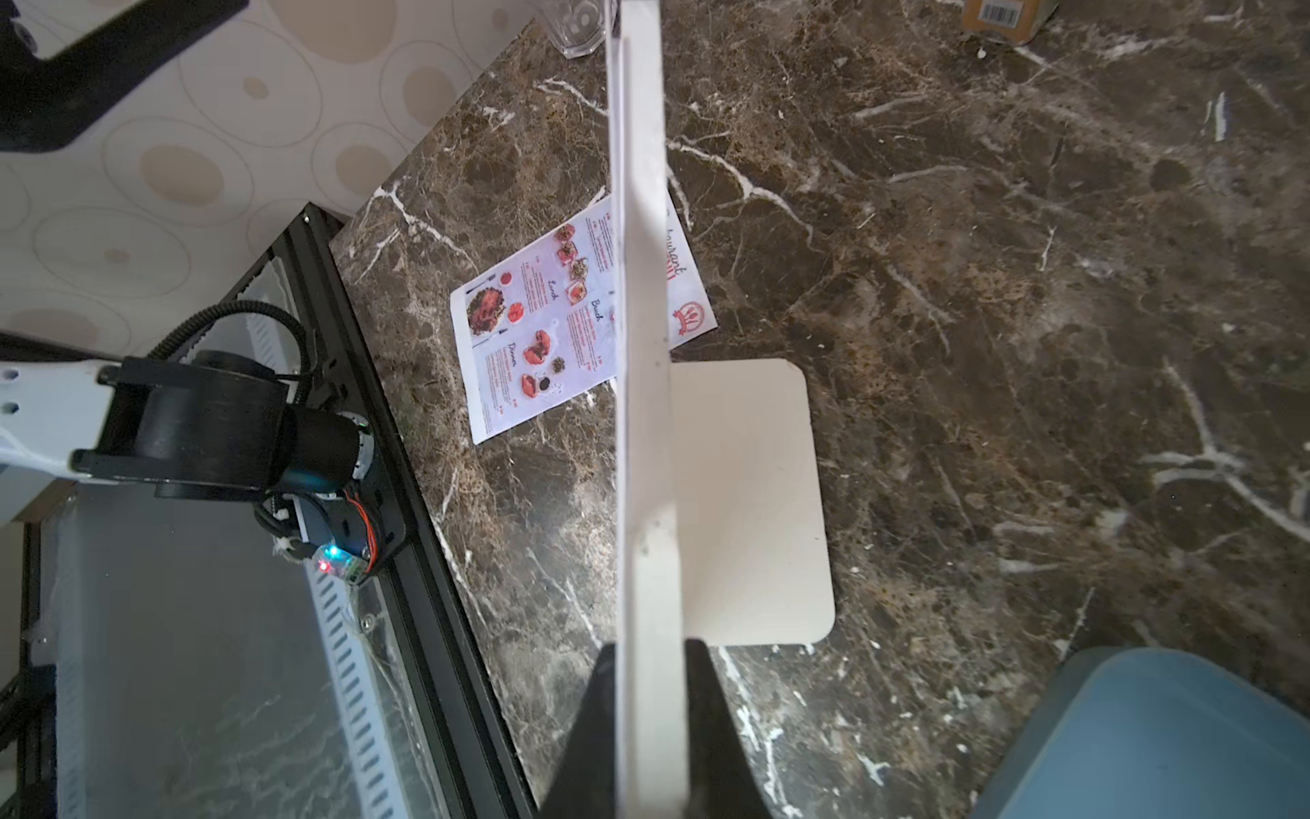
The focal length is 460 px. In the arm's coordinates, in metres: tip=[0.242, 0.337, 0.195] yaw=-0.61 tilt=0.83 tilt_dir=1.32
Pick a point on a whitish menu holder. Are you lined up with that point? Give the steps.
Whitish menu holder: pixel (766, 544)
Going straight down, the gripper lands at: (769, 600)
Gap right in the picture ≈ 0.001 m
Gap up in the picture ≈ 0.028 m
Picture right, in the arm's axes = (cos(yaw), sin(yaw)) = (cos(-0.61), sin(-0.61)) = (0.820, -0.573)
Picture up, in the arm's axes = (-sin(yaw), cos(yaw)) = (0.573, 0.820)
Move = gap right · picture right + gap up · picture up = 0.001 · (0.820, -0.573) + 0.028 · (0.573, 0.820) = (0.017, 0.022) m
New position = tip + move = (0.242, 0.337) + (0.017, 0.022) = (0.259, 0.359) m
Length of the move = √(0.017² + 0.022²) = 0.028 m
Lined up (within 0.02 m)? 0.028 ≥ 0.02, so no
